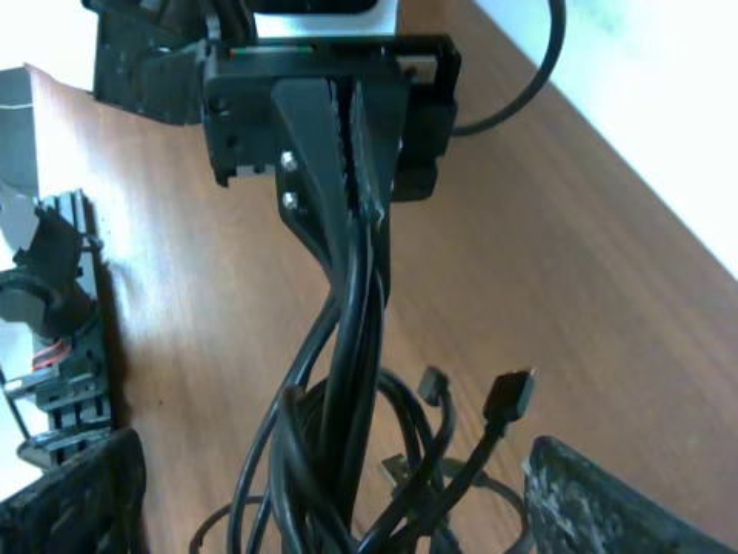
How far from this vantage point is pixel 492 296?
1.991 feet

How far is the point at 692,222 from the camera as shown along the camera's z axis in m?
0.69

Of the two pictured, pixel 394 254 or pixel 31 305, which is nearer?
pixel 31 305

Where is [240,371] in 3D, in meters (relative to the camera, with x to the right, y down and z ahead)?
(-0.139, 0.102, 0.532)

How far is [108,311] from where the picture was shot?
55.9cm

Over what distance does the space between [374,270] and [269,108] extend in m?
0.08

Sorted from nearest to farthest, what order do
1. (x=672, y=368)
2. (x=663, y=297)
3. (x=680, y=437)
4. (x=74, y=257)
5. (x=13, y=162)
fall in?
(x=74, y=257), (x=680, y=437), (x=672, y=368), (x=663, y=297), (x=13, y=162)

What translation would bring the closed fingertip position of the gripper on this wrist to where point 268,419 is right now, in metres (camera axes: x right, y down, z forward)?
(-0.028, 0.013, 0.070)

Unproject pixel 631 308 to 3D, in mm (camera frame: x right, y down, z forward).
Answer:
(312, 38, 611)

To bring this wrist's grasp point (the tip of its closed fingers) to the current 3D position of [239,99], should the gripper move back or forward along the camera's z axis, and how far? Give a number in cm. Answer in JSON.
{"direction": "forward", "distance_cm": 9.1}

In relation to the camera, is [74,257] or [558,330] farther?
[558,330]

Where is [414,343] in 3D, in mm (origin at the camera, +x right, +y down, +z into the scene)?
(50, 75, 566)

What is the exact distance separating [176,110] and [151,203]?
16.82 inches

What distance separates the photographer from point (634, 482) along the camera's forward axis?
0.50 m

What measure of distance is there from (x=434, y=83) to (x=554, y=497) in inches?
6.65

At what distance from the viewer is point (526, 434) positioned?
519 millimetres

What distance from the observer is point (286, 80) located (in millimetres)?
178

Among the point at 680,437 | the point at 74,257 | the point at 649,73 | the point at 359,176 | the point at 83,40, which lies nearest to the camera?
the point at 359,176

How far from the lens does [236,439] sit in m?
0.49

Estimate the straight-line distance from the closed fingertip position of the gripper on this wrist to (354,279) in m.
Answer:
0.06

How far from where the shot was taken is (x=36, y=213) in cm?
41.1

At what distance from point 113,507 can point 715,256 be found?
0.77 meters

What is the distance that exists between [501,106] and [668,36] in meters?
0.23

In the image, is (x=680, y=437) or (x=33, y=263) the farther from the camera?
(x=680, y=437)

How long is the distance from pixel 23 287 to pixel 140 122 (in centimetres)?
40.5

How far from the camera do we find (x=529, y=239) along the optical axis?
658 mm

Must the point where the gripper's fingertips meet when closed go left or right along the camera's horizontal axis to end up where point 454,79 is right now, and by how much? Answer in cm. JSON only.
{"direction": "right", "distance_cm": 4.0}
